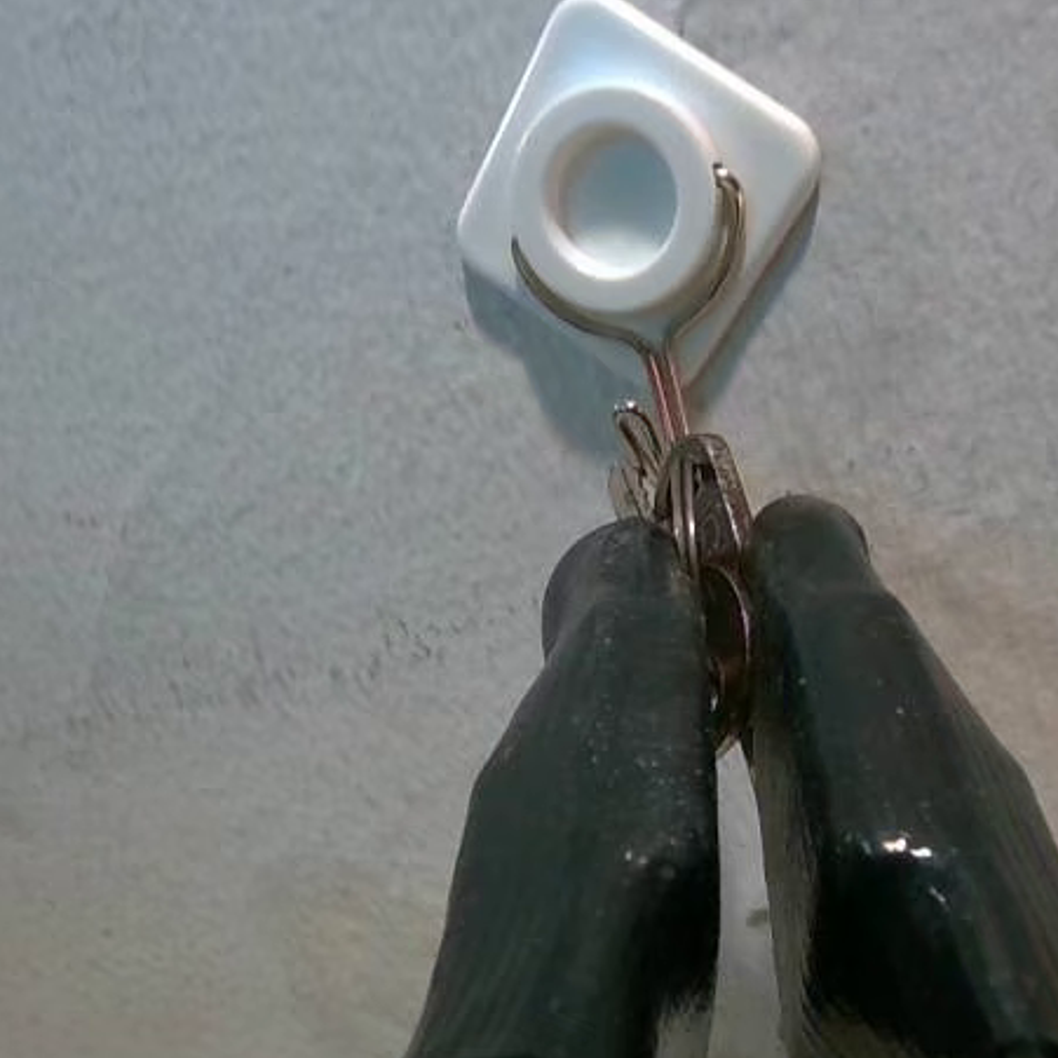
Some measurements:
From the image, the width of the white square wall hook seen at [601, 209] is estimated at 4.1 cm.
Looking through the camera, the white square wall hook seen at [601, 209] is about 12.5 cm away.
